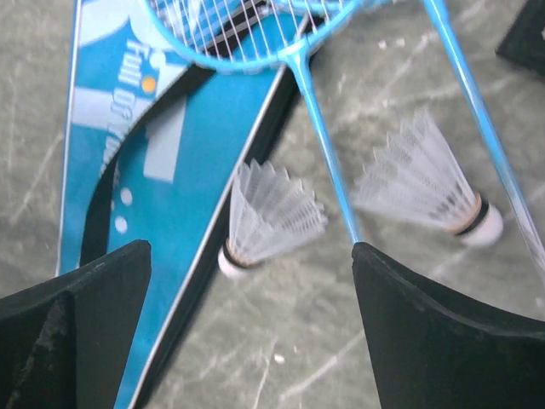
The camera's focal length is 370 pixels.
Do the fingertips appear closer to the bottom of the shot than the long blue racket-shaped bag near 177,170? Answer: Yes
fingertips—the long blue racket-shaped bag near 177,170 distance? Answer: About 140 millimetres
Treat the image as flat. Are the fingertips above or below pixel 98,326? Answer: Above
